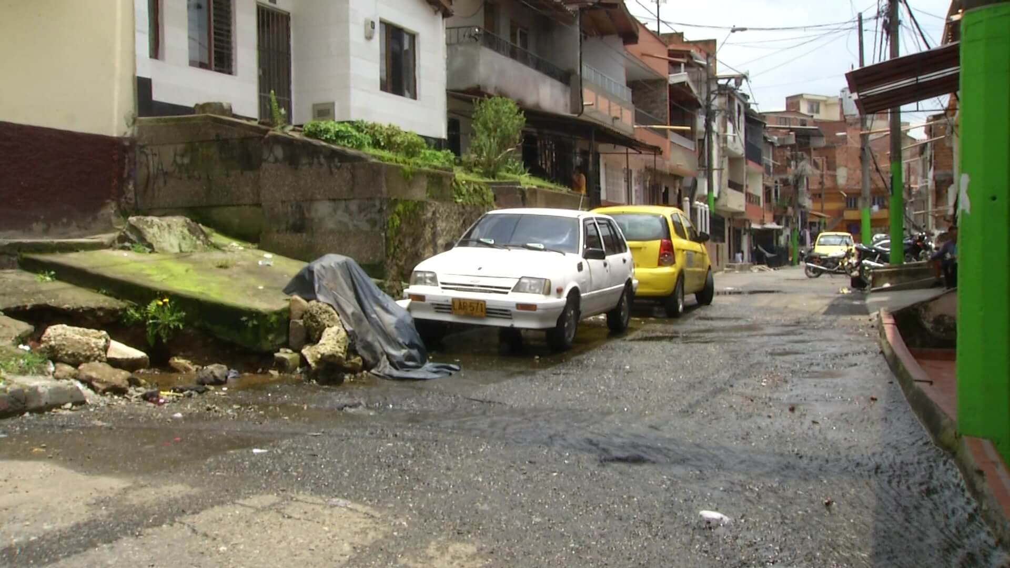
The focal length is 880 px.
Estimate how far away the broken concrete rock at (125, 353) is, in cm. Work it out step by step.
Edges: (107, 350), (148, 366)
Real size ≈ 37.9 cm
Size in pixels = sqrt((148 - 107)^2 + (366 - 350)^2) = 44 px
Distance from the camera = focal length * real size / size in pixels = 880 * 37.9 / 44 = 758.0 cm
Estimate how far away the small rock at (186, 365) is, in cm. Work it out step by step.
Edges: (168, 360), (197, 370)
Real size ≈ 27.4 cm
Size in pixels = sqrt((197 - 168)^2 + (370 - 360)^2) = 31 px
Distance from the camera = focal length * real size / size in pixels = 880 * 27.4 / 31 = 777.8 cm
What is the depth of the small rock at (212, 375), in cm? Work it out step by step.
Edges: (196, 373), (229, 374)
Real size ≈ 28.1 cm
Size in pixels = sqrt((229 - 196)^2 + (374 - 373)^2) = 33 px
Distance from the camera = focal length * real size / size in pixels = 880 * 28.1 / 33 = 749.3 cm
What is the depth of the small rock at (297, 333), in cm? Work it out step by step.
Edges: (298, 319), (297, 351)
Real size ≈ 31.1 cm
Size in pixels = sqrt((298 - 297)^2 + (351 - 319)^2) = 32 px
Distance from the camera = focal length * real size / size in pixels = 880 * 31.1 / 32 = 855.2 cm
